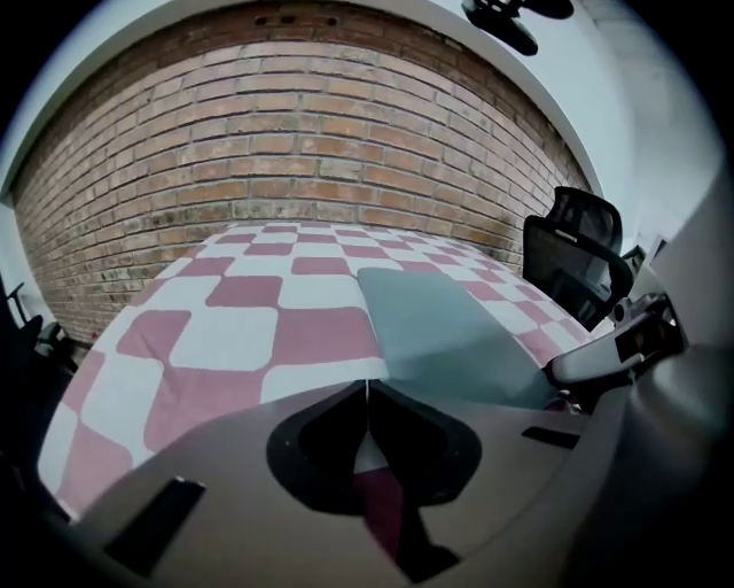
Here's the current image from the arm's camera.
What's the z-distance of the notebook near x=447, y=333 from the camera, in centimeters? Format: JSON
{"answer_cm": 15.2}
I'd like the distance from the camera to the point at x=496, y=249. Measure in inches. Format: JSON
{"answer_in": 26.8}
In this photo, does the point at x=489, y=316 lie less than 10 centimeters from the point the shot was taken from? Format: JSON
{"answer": false}
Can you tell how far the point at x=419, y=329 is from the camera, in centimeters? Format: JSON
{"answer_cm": 15.3}
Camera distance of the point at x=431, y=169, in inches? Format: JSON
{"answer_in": 17.5}
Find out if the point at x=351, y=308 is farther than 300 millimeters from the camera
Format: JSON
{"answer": false}
